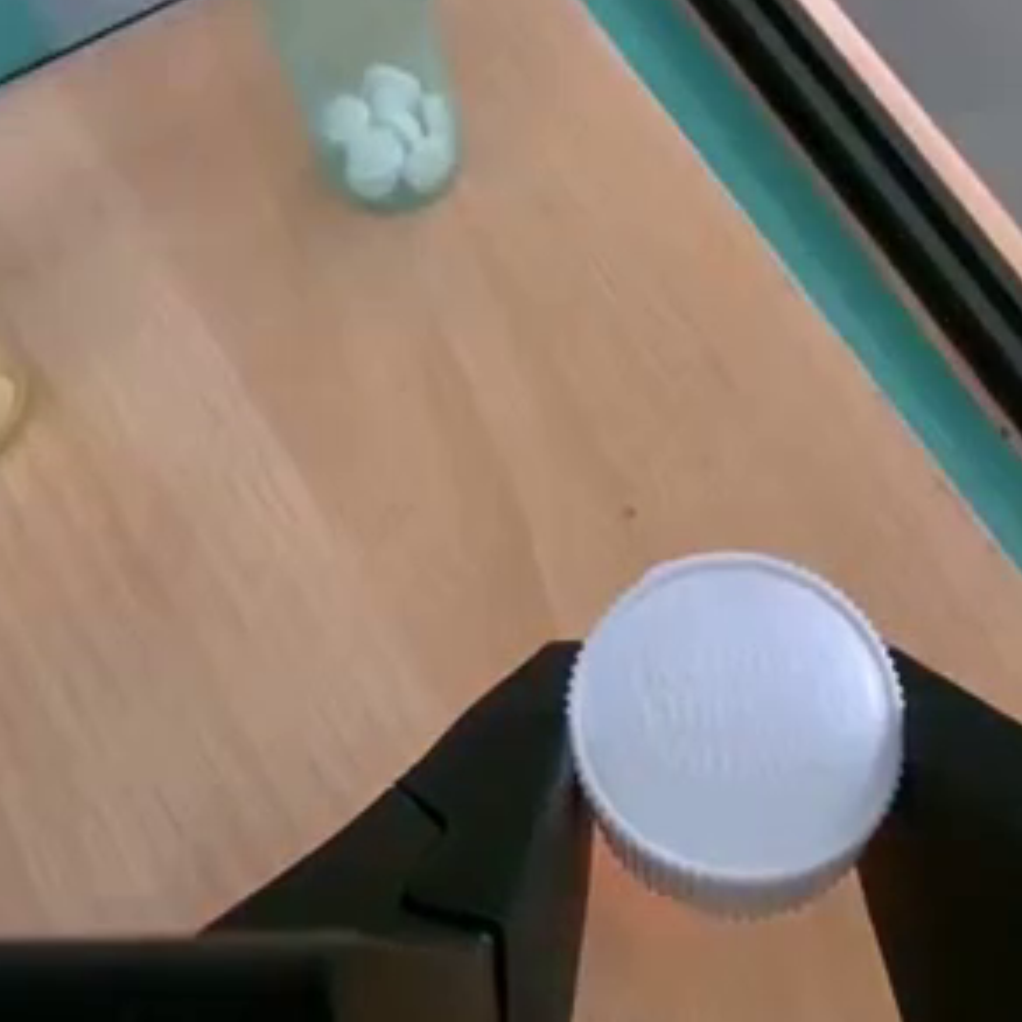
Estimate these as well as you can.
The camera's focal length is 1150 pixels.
Q1. How wide is the large magenta bottle located at (736,733), so I know how far to open the claw? Give it in millimetres. Roughly is fine.
A1. 24 millimeters

